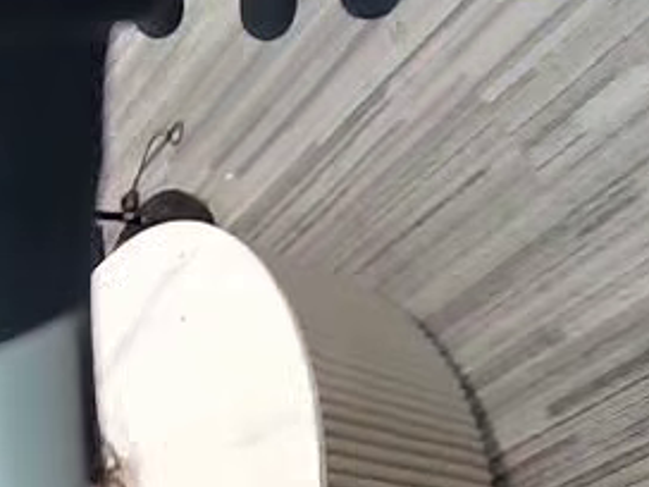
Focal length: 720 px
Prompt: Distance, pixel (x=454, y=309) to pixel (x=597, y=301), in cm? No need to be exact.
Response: 16 centimeters

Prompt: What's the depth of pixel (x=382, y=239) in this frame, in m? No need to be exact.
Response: 1.00 meters

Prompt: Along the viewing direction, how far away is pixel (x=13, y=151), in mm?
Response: 89 millimeters

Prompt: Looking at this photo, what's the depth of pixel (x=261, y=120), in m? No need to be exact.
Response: 1.28 meters

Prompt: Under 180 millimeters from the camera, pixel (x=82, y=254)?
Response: yes

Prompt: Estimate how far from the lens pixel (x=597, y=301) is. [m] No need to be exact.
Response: 0.79 meters

